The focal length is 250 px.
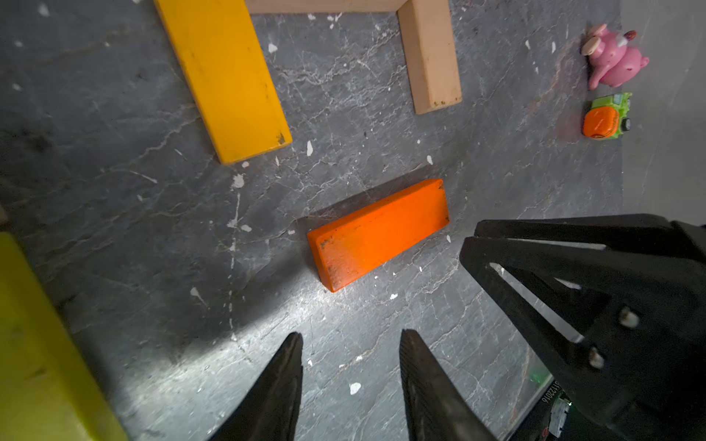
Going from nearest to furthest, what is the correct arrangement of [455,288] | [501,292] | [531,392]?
[501,292]
[455,288]
[531,392]

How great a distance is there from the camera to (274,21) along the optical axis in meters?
0.111

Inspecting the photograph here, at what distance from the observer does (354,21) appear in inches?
5.12

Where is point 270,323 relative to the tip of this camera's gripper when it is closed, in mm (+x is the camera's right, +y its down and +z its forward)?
(-39, 0, 24)

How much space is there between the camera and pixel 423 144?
15.9 centimetres

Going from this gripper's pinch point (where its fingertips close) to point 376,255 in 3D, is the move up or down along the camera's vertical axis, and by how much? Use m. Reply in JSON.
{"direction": "up", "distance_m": 0.029}

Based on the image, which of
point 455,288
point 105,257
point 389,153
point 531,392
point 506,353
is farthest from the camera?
point 531,392

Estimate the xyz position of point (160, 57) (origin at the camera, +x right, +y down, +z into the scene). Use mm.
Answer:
(-72, -54, 93)

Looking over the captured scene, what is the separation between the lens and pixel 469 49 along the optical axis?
0.175m

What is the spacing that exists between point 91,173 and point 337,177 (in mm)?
95

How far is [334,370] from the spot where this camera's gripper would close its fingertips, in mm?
56

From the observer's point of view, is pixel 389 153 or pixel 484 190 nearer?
pixel 389 153

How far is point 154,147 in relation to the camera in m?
0.094

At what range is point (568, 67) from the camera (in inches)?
9.88

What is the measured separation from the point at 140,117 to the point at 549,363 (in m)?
0.185

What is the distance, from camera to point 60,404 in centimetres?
7.6

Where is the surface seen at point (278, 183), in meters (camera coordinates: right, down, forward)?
(-0.034, -0.012, 0.116)

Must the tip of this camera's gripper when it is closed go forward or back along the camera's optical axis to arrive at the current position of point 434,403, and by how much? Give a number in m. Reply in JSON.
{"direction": "back", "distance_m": 0.038}

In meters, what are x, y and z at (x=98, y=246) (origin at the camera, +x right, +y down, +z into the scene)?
(-0.090, 0.012, 0.088)

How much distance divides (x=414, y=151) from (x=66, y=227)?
16.0cm

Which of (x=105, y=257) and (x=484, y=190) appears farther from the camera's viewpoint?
(x=484, y=190)

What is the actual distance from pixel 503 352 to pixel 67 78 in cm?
32.2

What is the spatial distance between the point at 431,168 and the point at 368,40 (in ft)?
0.266

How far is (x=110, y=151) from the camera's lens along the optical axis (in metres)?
0.088

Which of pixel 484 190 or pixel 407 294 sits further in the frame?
pixel 484 190

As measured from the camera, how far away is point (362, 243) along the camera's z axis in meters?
0.125

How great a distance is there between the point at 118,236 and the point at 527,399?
0.360 metres
